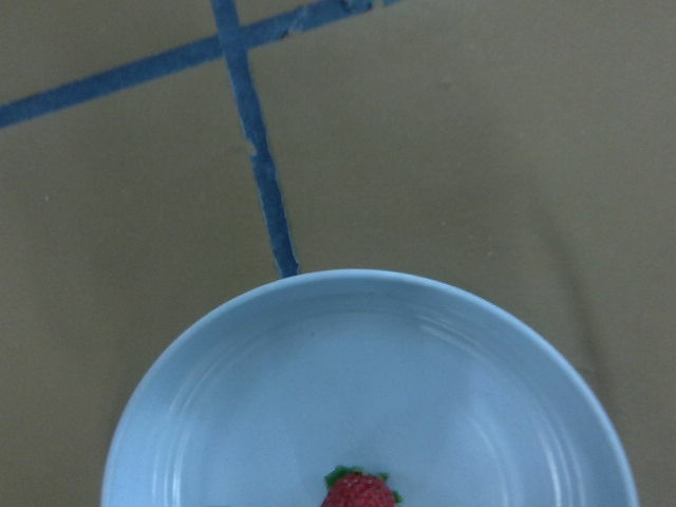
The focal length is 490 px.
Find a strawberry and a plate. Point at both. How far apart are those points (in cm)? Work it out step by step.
Strawberry: pixel (358, 492), depth ≈ 19.4 cm
Plate: pixel (212, 400), depth ≈ 19.9 cm
Offset across the image ≈ 6.9 cm
Depth offset = 19.9 − 19.4 = 0.5 cm
Total distance = √(offset across the image² + depth offset²) = √(6.9² + 0.5²) = 6.9 cm
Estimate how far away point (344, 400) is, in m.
0.197
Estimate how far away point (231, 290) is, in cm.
20.6
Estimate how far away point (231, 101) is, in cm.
20.2
